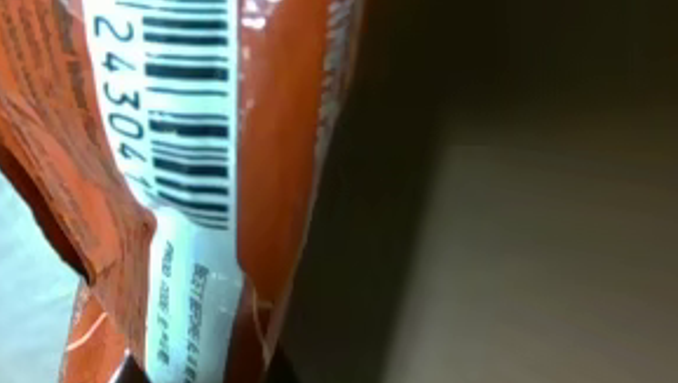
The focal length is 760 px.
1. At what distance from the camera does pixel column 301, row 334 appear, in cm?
about 14.7 centimetres
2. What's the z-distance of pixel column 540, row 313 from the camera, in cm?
about 14.3 centimetres
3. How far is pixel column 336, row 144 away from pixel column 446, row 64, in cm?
about 2.2 centimetres
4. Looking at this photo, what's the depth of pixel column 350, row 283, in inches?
about 5.6 inches
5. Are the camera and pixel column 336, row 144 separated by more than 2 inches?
yes
